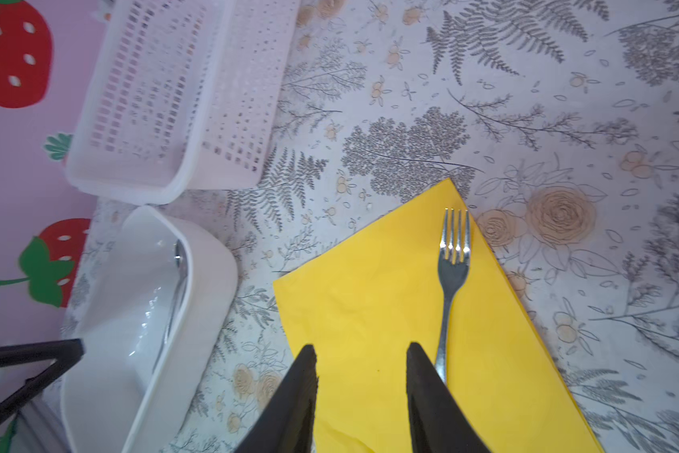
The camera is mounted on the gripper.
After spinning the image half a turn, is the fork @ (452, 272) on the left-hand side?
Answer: Yes.
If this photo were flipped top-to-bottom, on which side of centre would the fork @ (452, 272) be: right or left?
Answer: Right.
